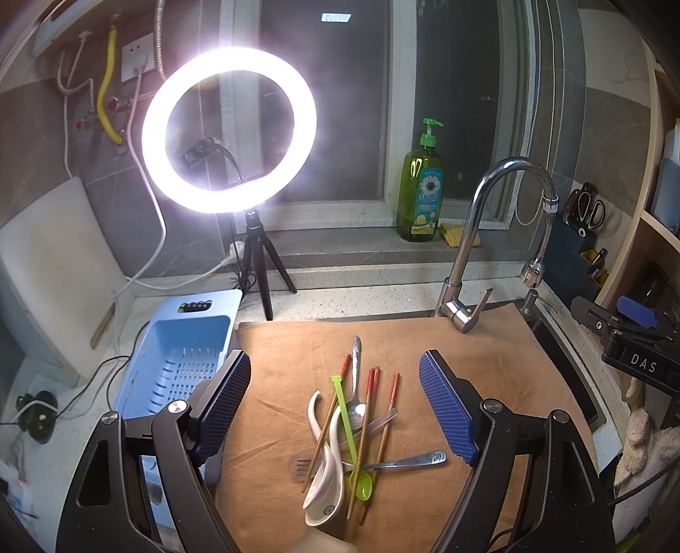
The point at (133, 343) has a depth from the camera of 0.43 metres.
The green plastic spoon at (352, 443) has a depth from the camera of 0.27 metres.
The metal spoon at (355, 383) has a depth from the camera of 0.35 metres.
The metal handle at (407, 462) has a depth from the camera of 0.25 metres.
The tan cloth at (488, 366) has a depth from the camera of 0.36 metres.
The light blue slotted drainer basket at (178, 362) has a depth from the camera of 0.40 metres.
